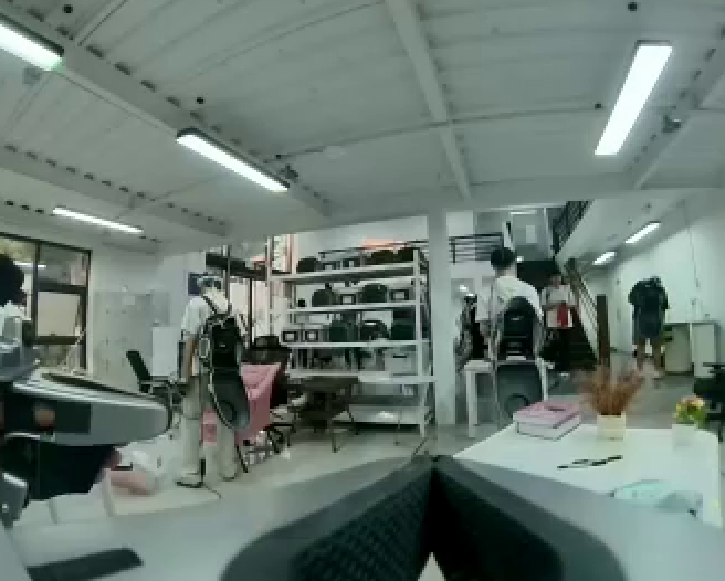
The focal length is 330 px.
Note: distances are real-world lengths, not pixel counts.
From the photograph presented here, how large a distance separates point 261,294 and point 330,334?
91.13 inches

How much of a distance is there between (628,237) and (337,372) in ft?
15.19

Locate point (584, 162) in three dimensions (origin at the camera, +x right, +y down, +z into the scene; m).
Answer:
(2.325, -1.419, 2.936)

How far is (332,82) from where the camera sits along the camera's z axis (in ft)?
7.16

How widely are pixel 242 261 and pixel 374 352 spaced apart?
3.21 m

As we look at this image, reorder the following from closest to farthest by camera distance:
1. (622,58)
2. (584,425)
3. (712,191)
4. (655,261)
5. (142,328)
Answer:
(584,425)
(622,58)
(712,191)
(655,261)
(142,328)

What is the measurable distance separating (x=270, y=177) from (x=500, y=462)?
9.493 ft

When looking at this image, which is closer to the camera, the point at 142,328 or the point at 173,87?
the point at 173,87

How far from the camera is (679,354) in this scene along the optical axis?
3.14m

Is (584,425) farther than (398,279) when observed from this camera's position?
No

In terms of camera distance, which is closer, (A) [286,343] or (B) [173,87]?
(B) [173,87]

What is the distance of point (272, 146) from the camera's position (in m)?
3.02

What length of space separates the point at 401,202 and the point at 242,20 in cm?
275.1

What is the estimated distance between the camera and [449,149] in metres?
2.69

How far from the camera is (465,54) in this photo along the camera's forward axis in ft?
5.94

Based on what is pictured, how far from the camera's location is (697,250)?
3.01m

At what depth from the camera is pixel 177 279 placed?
5831 mm

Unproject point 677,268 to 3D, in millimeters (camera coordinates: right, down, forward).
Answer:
(4513, -353, 3499)

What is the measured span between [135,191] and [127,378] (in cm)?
257.3

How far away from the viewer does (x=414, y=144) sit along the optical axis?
115.96 inches

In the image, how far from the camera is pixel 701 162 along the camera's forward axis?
2.33 meters

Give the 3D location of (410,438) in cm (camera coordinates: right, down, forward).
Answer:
(43.4, 147.4, 311.9)

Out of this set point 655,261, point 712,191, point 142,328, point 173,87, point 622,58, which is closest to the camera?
point 622,58
